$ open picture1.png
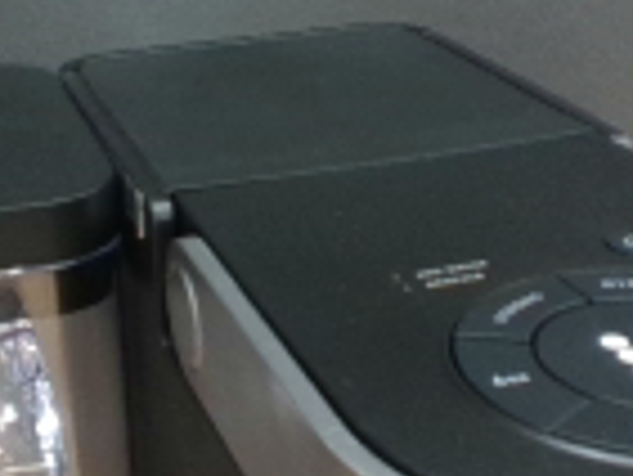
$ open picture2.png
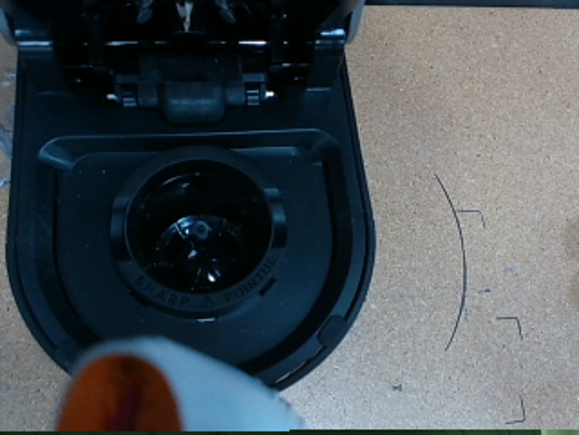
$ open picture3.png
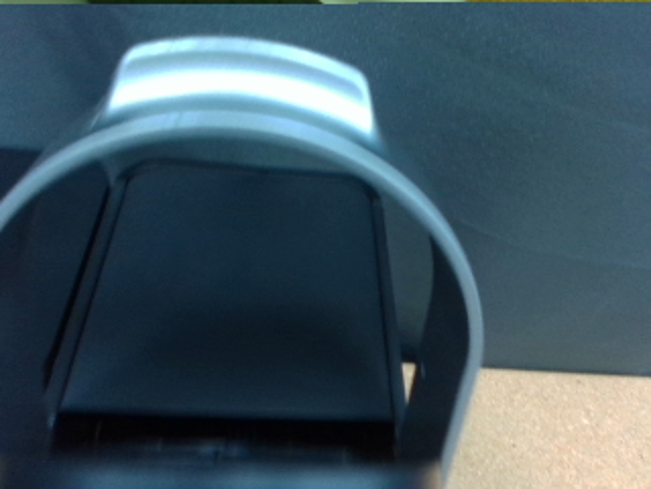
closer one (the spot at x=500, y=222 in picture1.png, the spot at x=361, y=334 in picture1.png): the spot at x=361, y=334 in picture1.png
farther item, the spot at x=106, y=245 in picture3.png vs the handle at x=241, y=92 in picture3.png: the spot at x=106, y=245 in picture3.png
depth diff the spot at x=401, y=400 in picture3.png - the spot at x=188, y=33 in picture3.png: -12.6 cm
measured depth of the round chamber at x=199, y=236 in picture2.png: 22.3 cm
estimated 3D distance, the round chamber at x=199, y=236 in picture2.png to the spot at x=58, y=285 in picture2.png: 6.0 cm
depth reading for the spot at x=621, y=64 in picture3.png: 33.6 cm
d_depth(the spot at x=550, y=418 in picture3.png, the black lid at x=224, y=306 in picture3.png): 33.8 cm
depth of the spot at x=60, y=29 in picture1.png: 50.9 cm
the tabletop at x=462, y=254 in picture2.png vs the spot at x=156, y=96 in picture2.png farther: the tabletop at x=462, y=254 in picture2.png
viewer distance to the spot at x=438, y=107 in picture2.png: 54.4 cm
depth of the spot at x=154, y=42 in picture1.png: 52.2 cm
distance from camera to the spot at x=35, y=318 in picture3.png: 22.2 cm
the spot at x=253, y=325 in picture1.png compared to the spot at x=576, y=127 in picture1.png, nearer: the spot at x=253, y=325 in picture1.png
